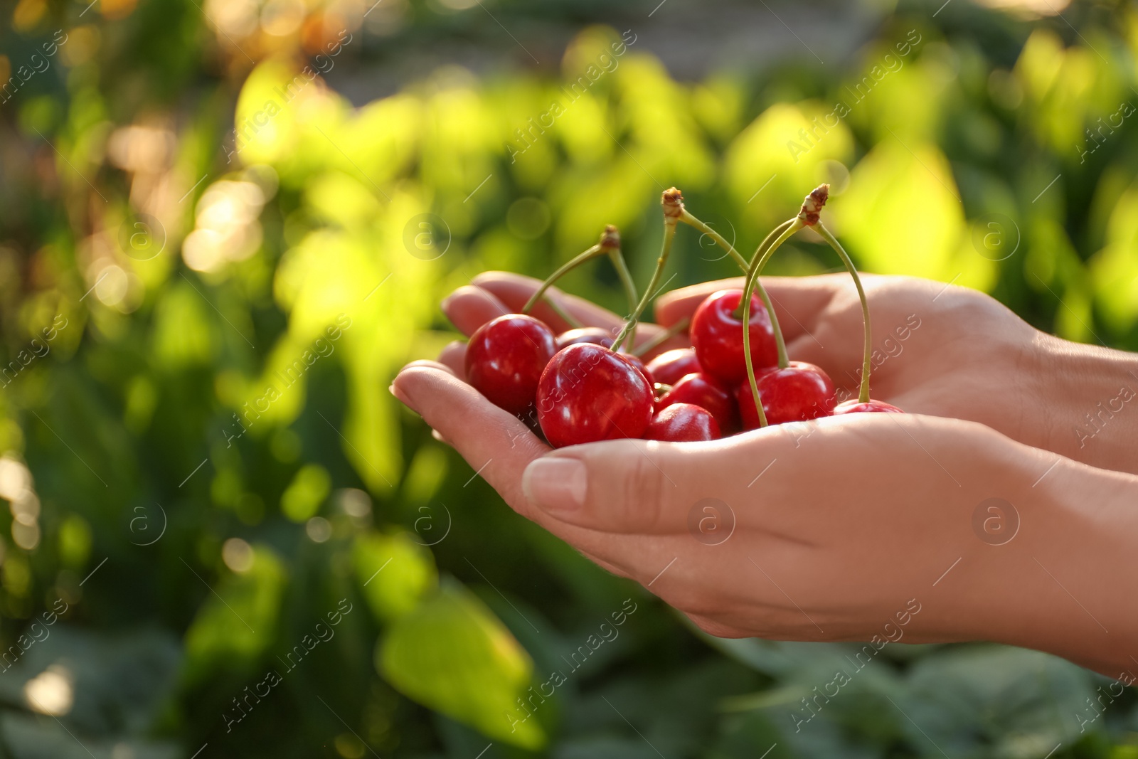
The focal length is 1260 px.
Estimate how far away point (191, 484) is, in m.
0.404
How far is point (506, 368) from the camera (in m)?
0.312
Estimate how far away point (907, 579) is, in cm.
25.5
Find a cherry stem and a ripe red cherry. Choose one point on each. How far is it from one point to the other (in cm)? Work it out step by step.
Cherry stem: at (748, 290), depth ≈ 29.1 cm
Ripe red cherry: at (592, 396), depth ≈ 28.2 cm
Offset in the image plane ≈ 4.3 cm
Depth offset = 29.1 - 28.2 = 0.9 cm
Total distance = √(offset in the image plane² + depth offset²) = √(4.3² + 0.9²) = 4.4 cm
